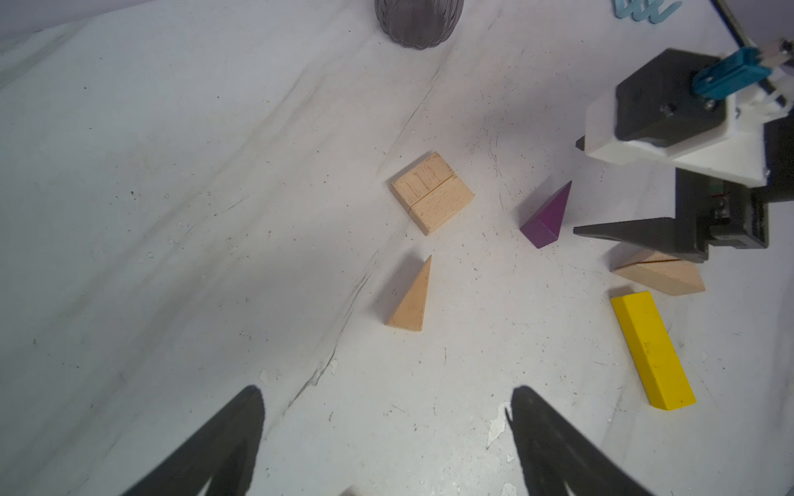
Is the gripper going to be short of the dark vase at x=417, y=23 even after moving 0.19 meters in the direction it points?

Yes.

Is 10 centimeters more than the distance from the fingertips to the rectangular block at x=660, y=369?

No.

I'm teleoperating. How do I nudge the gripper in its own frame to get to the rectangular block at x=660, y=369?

0.228 meters to the right; 0.107 meters down; 0.103 meters forward.

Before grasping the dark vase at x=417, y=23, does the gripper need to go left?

No.

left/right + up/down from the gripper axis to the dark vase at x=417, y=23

0.031 meters to the right; 0.157 meters up.

